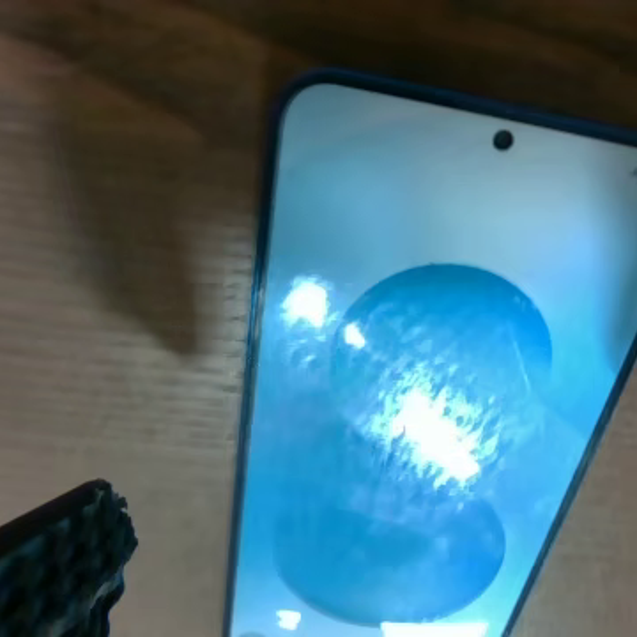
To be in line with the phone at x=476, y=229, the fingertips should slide 1.5 centimetres to the right.
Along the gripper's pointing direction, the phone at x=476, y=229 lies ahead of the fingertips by 2.9 centimetres.
